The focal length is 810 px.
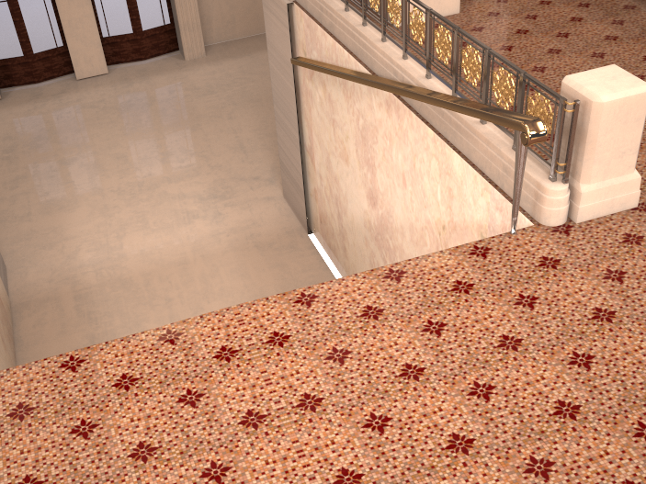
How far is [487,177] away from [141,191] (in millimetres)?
7344

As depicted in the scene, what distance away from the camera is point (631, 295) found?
463 cm

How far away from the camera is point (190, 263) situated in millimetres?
10419

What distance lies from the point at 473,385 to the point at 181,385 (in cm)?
153

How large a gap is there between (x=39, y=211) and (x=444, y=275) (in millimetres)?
8469

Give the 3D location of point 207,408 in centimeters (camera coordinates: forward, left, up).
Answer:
(408, 60, -85)

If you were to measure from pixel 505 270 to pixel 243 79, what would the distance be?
11005 millimetres

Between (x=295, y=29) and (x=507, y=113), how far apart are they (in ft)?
15.8

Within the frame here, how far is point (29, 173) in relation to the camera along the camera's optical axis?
1279 cm

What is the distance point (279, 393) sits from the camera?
414 cm

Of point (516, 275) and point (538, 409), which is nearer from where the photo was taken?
point (538, 409)

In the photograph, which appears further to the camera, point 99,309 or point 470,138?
point 99,309

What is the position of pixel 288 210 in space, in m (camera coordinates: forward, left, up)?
(11.31, 0.49, 0.42)

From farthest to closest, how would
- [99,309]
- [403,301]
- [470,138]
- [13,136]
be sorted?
1. [13,136]
2. [99,309]
3. [470,138]
4. [403,301]

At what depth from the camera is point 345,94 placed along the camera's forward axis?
8185mm

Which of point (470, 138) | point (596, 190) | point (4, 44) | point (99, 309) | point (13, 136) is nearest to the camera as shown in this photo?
point (596, 190)

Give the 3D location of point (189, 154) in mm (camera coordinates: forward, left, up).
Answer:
(12892, 2101, 1360)

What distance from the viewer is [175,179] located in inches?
483

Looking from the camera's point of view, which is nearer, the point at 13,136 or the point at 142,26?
the point at 13,136

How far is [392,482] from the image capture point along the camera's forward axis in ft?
11.9

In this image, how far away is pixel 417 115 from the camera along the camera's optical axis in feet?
21.9

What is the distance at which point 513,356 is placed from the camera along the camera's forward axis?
14.0 ft

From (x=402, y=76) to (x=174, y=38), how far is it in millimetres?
10465
